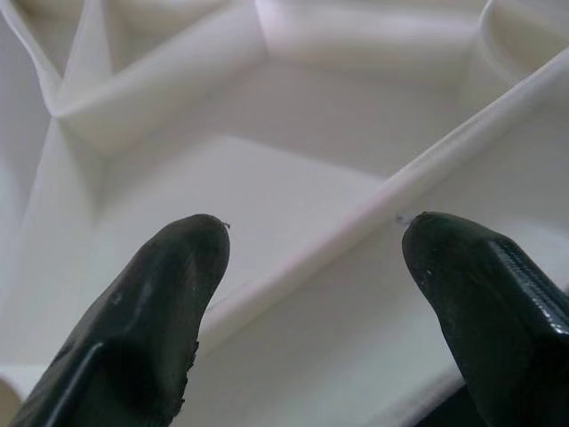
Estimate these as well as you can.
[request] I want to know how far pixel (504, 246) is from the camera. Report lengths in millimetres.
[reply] approx. 68 mm
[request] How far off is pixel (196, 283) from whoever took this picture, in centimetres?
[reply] approx. 7.8 cm
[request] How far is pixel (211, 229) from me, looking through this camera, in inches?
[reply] approx. 3.5 in
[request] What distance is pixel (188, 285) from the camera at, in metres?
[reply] approx. 0.072 m
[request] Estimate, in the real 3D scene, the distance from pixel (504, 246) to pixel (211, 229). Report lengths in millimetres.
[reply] approx. 64 mm
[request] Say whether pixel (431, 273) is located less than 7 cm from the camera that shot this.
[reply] nope
